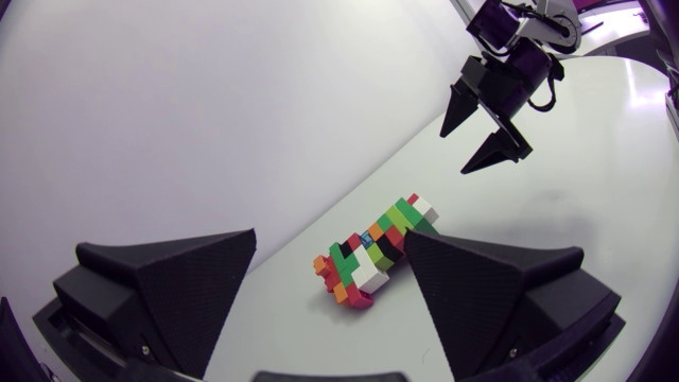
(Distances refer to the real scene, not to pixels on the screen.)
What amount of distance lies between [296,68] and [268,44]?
12.2 cm

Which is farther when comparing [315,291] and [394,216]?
[315,291]

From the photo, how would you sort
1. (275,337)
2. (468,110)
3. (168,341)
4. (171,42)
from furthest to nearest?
(171,42) > (275,337) > (468,110) > (168,341)

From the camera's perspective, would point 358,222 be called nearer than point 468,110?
No

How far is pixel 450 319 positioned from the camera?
66mm

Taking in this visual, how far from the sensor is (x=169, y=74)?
55.5 cm

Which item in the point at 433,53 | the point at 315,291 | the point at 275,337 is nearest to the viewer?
the point at 275,337

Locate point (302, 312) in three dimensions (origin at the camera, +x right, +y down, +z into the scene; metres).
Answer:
(-0.045, 0.250, 0.379)

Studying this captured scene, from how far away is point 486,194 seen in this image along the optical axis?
350mm

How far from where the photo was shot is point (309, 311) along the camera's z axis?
1.221 ft

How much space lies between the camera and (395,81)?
839 millimetres

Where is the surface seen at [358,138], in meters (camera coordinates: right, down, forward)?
(0.099, -0.114, 0.791)

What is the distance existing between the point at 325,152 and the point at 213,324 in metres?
0.69

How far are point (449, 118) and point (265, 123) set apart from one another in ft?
1.68

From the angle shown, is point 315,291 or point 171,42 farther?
point 171,42

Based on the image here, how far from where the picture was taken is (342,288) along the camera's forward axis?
327mm

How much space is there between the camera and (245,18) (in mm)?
626

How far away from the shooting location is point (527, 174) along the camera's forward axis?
0.31m

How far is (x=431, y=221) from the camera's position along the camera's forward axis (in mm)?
332

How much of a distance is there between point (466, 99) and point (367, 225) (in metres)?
0.34

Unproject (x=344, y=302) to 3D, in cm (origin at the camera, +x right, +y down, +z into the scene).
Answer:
(2.3, 18.8, 31.2)

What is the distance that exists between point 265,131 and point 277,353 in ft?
1.86

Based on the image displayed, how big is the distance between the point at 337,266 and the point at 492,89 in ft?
1.08
